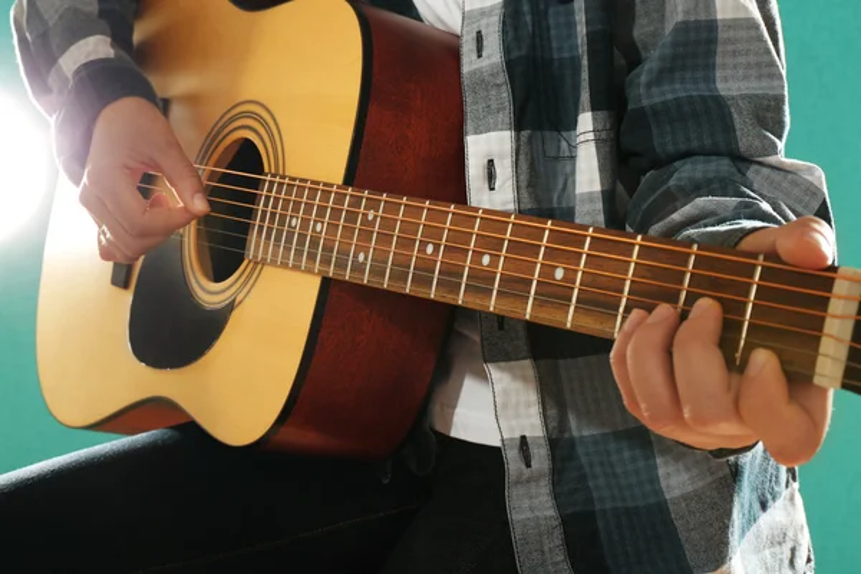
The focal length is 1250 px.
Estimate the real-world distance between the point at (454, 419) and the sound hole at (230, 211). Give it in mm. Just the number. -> 205
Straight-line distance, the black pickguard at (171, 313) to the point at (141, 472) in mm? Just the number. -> 114
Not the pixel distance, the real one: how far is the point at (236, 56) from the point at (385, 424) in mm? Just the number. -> 274
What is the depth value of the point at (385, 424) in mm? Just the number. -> 784
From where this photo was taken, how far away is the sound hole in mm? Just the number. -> 834
